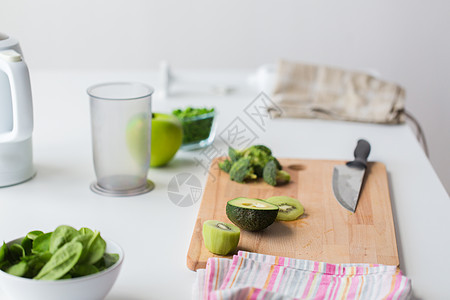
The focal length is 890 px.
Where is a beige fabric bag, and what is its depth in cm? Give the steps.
Pixel: (335, 95)
Edges: (275, 86), (404, 104)
Size in pixels = √((404 − 275)² + (104 − 86)²) = 130 px
True size ≈ 26.2 cm
Depth = focal length × true size / size in pixels = 890 × 26.2 / 130 = 179.4 cm
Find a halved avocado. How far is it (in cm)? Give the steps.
Pixel: (251, 213)
Edges: (226, 210), (276, 216)
Size in pixels = √((276 − 226)² + (216 − 210)²) = 50 px
True size ≈ 6.6 cm
Depth = focal length × true size / size in pixels = 890 × 6.6 / 50 = 117.5 cm
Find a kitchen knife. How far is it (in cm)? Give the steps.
Pixel: (351, 177)
Edges: (342, 205), (363, 140)
Size in pixels = √((363 − 342)² + (205 − 140)²) = 68 px
True size ≈ 10.6 cm
Depth = focal length × true size / size in pixels = 890 × 10.6 / 68 = 138.7 cm
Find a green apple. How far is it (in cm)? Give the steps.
Pixel: (165, 138)
Edges: (159, 166), (168, 115)
Size in pixels = √((168 − 159)² + (166 − 115)²) = 52 px
True size ≈ 8.2 cm
Depth = focal length × true size / size in pixels = 890 × 8.2 / 52 = 140.3 cm
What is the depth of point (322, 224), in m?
1.220
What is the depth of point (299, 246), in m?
1.160
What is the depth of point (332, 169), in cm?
141.8
